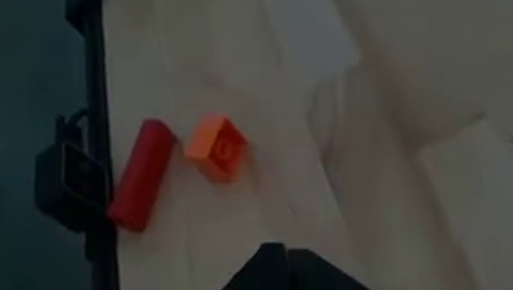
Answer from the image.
Where would you grab the red block at (134, 200), its right or left side, to pull it in toward the middle of the image?
A: left
B: right
Answer:
B
Suppose the camera faces due south. Is the red block at (134, 200) on the east or west side of the small orange plastic block at (217, 146)?
A: west
B: east
Answer:
B
